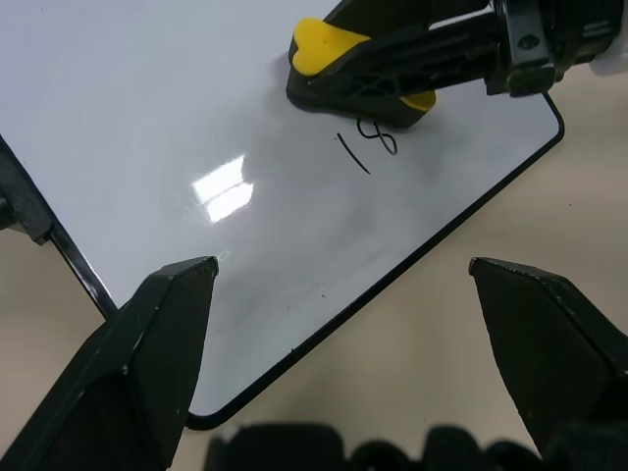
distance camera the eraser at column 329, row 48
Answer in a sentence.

From the look of it, the eraser at column 329, row 48 is 6.3 inches from the camera.

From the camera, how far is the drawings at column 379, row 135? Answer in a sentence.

From the look of it, the drawings at column 379, row 135 are 8.0 inches from the camera.

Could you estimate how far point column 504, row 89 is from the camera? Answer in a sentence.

Seen from the camera, point column 504, row 89 lies at a depth of 5.9 inches.

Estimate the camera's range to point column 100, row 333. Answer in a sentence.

The depth of point column 100, row 333 is 2.6 inches.

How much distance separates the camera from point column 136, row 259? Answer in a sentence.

The range from the camera to point column 136, row 259 is 5.7 inches.

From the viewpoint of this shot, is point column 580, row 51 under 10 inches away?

Yep.

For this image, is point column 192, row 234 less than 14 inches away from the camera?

Yep.

